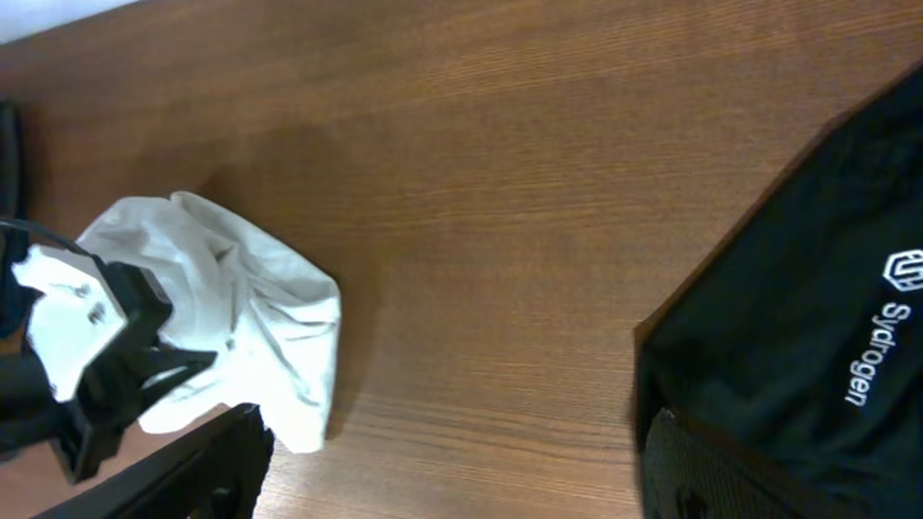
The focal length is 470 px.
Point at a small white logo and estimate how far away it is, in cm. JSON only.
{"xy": [904, 261], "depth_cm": 26.2}
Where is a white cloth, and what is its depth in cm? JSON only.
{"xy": [254, 300], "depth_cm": 37.2}
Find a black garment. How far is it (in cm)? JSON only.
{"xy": [770, 359], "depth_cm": 28.6}
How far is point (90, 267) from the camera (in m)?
0.26
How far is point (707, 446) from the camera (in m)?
0.07
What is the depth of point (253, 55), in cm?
42.4
